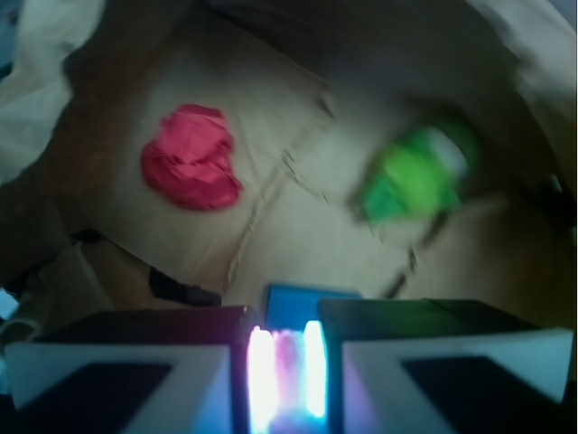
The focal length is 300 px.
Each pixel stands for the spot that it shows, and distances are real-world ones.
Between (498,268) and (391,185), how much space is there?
4.33 inches

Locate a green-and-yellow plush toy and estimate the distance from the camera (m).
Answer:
[411, 176], 0.160 m

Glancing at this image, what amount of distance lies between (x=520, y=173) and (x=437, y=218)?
0.213 feet

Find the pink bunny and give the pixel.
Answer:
(289,357)

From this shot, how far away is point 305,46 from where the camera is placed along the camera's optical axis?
170mm

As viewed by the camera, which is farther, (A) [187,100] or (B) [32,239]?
(A) [187,100]

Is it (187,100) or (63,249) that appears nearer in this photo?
(63,249)

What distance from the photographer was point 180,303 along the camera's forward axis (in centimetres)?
18.4

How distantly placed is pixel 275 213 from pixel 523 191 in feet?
0.556

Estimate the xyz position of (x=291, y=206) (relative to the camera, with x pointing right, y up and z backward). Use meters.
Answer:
(0.011, 0.009, -0.189)

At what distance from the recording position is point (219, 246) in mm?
183

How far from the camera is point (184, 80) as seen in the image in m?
0.176

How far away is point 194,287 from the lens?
0.597 ft

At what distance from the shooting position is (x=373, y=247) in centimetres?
19.4

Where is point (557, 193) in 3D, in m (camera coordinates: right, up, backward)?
(0.192, 0.019, -0.184)

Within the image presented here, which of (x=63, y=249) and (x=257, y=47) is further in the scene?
(x=257, y=47)

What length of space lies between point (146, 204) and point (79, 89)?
0.241 feet

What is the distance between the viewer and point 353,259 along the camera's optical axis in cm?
19.5

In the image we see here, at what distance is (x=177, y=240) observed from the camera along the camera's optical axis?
18.5 centimetres
